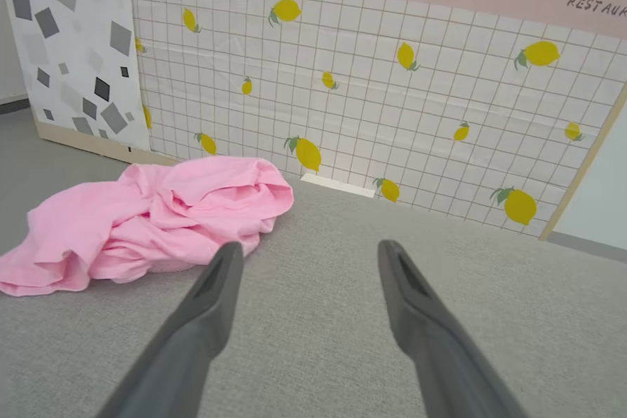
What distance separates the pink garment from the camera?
~27.7 cm
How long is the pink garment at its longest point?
~27.0 cm
